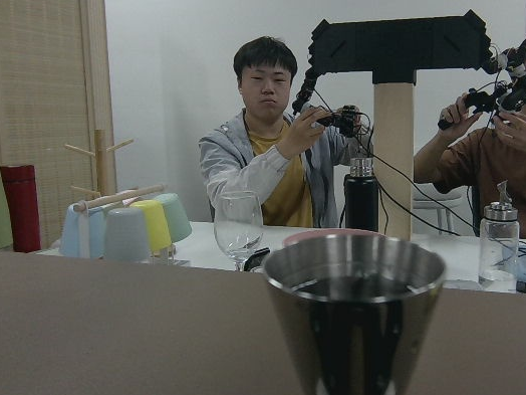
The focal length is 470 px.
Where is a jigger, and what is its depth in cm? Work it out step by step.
Location: (367, 323)
Edges: (282, 326), (427, 326)
Size in the image = 427 − 282 = 145 px
Real size ≈ 4.4 cm
Distance from the camera = focal length × real size ÷ size in the image = 470 × 4.4 ÷ 145 = 14.3 cm
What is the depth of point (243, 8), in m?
2.503
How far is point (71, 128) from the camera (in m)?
1.814
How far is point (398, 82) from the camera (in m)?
1.133
